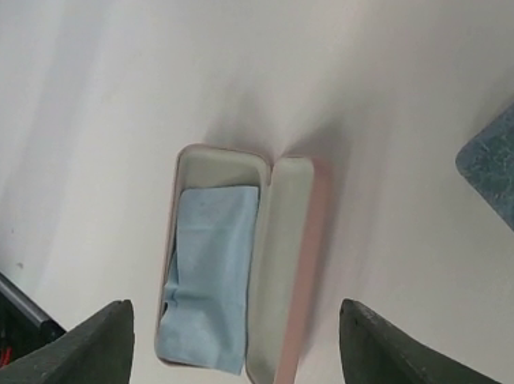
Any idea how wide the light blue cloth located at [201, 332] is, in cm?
Around 5.7 centimeters, I'd say.
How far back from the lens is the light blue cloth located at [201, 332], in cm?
39.4 centimeters, roughly.
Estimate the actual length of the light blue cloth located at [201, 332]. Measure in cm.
13.2 centimeters.
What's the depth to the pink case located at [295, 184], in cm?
Roughly 35.1 centimeters from the viewpoint.
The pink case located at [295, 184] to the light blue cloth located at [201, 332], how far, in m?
I'd say 0.130 meters.
